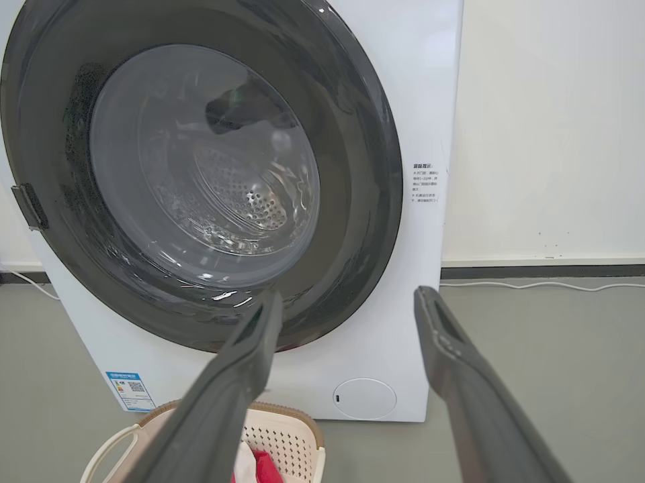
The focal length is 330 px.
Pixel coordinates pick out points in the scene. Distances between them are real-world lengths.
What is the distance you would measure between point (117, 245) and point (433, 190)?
431 mm

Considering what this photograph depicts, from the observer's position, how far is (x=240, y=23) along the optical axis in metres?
0.295

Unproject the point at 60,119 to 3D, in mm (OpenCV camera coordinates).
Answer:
(-302, -141, 385)

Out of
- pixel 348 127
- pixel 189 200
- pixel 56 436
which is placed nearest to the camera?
pixel 348 127

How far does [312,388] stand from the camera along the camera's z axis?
22.50 inches

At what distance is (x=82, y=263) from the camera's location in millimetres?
470

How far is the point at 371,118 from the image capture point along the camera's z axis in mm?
312

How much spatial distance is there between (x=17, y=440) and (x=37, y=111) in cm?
68.1

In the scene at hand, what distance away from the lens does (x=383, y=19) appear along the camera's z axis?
11.99 inches

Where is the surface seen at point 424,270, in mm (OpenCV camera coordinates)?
(134, 38, 426)

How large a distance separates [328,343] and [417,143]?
12.77 inches

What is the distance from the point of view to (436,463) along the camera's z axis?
0.524 metres

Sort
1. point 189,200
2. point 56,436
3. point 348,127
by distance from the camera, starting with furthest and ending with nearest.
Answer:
point 56,436
point 189,200
point 348,127

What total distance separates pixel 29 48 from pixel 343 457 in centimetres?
69.1

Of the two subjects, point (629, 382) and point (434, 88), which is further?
point (629, 382)

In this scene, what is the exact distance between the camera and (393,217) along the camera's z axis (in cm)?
35.1

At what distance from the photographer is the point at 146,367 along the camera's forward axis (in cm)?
59.4

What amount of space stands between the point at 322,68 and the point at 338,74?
1.5 cm

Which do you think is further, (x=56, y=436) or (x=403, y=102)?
(x=56, y=436)

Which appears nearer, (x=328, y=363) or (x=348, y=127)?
(x=348, y=127)

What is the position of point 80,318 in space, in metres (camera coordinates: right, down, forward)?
(-0.395, 0.126, 0.551)

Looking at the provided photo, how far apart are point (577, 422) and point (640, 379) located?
0.185 m

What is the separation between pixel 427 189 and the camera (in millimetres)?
377
